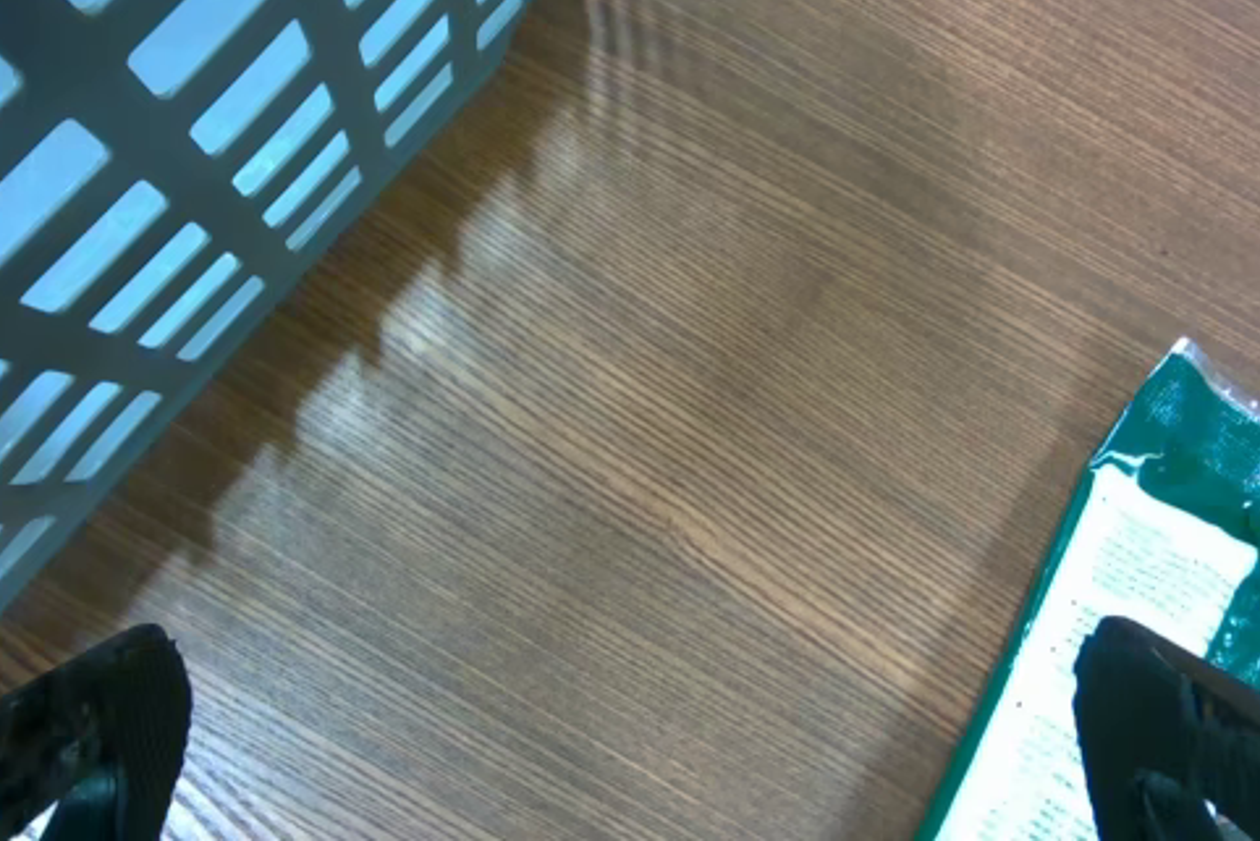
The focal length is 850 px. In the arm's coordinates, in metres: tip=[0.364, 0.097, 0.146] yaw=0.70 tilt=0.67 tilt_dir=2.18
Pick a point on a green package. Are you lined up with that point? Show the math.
Green package: at (1240, 541)
Spot straight below the gripper: (593, 598)
Error right in the picture ≈ 0.197 m
Error up in the picture ≈ 0.018 m
Picture right, in the arm's axes = (cos(yaw), sin(yaw)) = (cos(0.70), sin(0.70)) = (0.765, 0.644)
Picture up, in the arm's axes = (-sin(yaw), cos(yaw)) = (-0.644, 0.765)
Move = error right × picture right + error up × picture up = 0.197 × (0.765, 0.644) + 0.018 × (-0.644, 0.765) = (0.139, 0.141) m
Goal = tip + move = (0.364, 0.097) + (0.139, 0.141) = (0.503, 0.238) m
Distance to move = √(0.139² + 0.141²) = 0.198 m
Lined up (within 0.02 m)? 0.198 ≥ 0.02, so no
